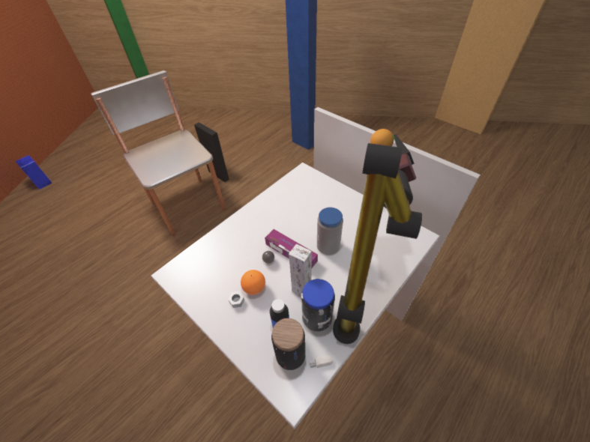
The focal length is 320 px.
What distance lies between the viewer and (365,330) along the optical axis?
845 mm

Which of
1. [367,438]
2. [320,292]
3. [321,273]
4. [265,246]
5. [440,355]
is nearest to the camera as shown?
[320,292]

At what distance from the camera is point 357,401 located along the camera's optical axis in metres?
1.449

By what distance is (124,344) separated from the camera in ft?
5.439

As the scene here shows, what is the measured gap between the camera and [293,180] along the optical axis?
124.3cm

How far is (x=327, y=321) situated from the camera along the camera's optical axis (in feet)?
2.658

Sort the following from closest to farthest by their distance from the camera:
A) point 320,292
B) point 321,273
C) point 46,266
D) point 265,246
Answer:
point 320,292, point 321,273, point 265,246, point 46,266

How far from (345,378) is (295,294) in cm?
83.9

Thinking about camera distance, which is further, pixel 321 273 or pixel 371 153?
pixel 321 273

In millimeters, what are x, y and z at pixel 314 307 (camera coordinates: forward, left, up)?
(744, -46, -204)

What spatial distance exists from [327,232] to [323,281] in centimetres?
18.0

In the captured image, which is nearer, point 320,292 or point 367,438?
point 320,292

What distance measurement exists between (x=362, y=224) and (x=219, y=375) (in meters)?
1.300

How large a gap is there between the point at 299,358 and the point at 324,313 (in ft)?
0.385

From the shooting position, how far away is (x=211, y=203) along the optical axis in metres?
2.319

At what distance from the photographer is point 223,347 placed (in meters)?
0.826

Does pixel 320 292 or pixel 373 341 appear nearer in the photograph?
pixel 320 292

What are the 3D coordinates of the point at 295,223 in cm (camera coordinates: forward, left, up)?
(109.8, -0.3, -1.0)

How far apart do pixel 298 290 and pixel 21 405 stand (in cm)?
157.8

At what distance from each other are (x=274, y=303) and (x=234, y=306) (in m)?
0.175

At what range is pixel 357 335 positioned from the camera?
0.803m

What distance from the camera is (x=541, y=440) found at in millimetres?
1330

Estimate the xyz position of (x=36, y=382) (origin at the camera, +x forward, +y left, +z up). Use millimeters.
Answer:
(1548, 1270, -795)
